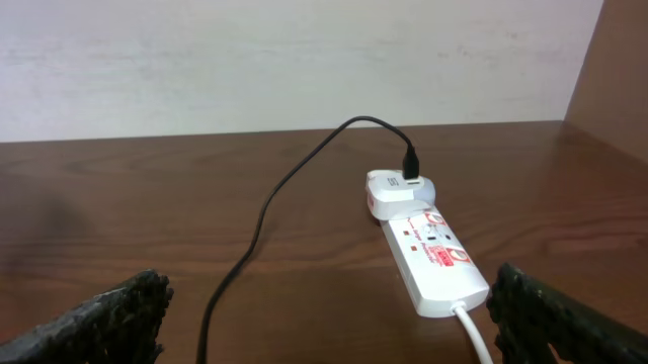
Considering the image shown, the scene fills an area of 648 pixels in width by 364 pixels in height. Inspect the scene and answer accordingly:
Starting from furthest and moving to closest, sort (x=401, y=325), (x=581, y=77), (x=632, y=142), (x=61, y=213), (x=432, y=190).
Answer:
1. (x=581, y=77)
2. (x=632, y=142)
3. (x=61, y=213)
4. (x=432, y=190)
5. (x=401, y=325)

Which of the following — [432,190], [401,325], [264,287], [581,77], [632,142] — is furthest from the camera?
[581,77]

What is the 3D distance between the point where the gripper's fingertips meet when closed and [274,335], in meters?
0.196

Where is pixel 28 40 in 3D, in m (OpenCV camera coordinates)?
(-0.451, -0.215, 0.503)

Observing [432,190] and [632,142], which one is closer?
[432,190]

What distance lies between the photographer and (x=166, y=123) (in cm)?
59.2

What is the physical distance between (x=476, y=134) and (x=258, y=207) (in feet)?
1.406

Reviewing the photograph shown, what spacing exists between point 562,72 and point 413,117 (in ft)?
0.955

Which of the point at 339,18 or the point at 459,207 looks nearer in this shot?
the point at 459,207

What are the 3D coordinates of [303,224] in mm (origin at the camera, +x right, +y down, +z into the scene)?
(-21, 52, 384)

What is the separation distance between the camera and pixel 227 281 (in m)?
0.312

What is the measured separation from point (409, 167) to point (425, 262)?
10.3 centimetres

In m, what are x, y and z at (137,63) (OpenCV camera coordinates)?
(-0.302, -0.192, 0.535)

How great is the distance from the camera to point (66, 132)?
584 millimetres

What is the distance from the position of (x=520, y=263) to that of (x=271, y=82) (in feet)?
1.494

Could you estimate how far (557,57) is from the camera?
59.9 cm

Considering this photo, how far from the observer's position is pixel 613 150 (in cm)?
54.8

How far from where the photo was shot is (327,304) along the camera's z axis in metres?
0.289

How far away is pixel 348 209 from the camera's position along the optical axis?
40.9 cm

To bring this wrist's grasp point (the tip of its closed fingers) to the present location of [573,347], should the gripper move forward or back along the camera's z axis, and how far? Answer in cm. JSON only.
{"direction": "back", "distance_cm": 3.0}

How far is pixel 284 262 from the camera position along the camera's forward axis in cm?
33.5

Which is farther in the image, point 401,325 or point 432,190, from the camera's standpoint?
point 432,190

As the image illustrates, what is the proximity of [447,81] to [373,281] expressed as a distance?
44.2 centimetres

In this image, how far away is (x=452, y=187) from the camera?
17.82 inches

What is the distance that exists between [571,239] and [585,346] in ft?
1.240

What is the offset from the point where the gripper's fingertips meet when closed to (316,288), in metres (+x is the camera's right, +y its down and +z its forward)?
(-0.004, 0.066, 0.210)

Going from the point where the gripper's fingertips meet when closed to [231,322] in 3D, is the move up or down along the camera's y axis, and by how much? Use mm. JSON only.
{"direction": "down", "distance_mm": 85}
